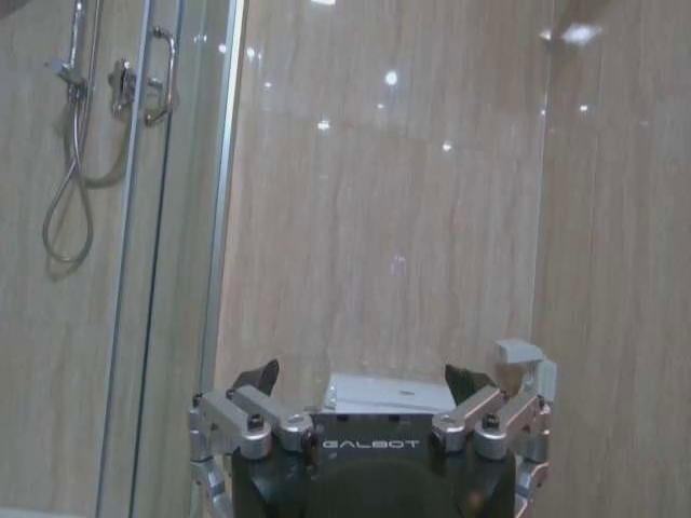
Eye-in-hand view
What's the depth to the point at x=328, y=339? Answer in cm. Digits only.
105.0
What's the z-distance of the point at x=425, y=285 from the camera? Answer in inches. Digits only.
42.4
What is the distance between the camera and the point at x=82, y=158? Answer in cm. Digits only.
100.4
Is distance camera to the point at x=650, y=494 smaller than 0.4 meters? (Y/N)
N
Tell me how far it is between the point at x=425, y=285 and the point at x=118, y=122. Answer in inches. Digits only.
38.9
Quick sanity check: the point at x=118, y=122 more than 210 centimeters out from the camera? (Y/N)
N
